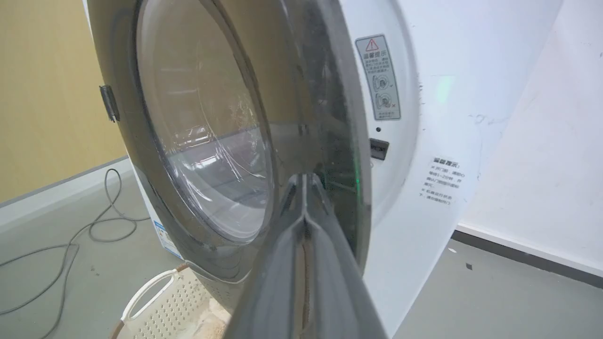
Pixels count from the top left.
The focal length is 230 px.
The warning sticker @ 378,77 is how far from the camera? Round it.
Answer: 22 cm
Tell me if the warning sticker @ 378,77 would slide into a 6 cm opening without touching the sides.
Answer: yes
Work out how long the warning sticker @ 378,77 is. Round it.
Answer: 8 cm
